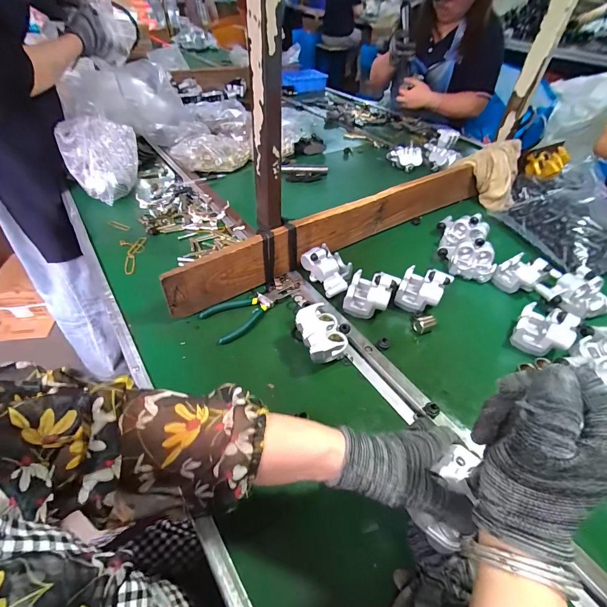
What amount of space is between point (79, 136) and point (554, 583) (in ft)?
3.20

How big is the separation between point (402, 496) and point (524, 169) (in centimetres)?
92.4

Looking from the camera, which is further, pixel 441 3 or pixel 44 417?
pixel 441 3

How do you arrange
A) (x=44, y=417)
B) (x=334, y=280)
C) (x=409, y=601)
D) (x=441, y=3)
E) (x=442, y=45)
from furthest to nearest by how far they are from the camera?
(x=442, y=45) → (x=441, y=3) → (x=334, y=280) → (x=409, y=601) → (x=44, y=417)

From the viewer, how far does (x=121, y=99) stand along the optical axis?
2.878 ft

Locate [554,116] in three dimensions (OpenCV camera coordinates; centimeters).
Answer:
(112.4, -83.7, 151.7)

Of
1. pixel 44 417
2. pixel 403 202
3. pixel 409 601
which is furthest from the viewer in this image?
pixel 403 202

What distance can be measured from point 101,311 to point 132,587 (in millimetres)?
927

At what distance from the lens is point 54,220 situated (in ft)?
2.68

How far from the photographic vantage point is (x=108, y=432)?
0.25 meters

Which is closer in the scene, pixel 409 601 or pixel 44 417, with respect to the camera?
pixel 44 417

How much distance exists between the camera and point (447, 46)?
120.6 cm

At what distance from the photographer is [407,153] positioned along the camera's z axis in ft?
3.09

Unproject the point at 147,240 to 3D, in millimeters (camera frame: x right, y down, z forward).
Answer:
(-317, -130, 691)

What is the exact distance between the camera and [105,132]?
2.490ft

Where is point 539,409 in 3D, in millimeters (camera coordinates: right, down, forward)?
(128, 58, 184)

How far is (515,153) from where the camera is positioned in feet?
2.69

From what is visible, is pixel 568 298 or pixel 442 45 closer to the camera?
pixel 568 298

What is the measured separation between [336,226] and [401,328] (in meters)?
0.22

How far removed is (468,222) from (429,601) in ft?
2.02

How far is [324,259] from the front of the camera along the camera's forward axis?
569mm

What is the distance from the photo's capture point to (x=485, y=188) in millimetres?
813

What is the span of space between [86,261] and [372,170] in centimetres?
82.8
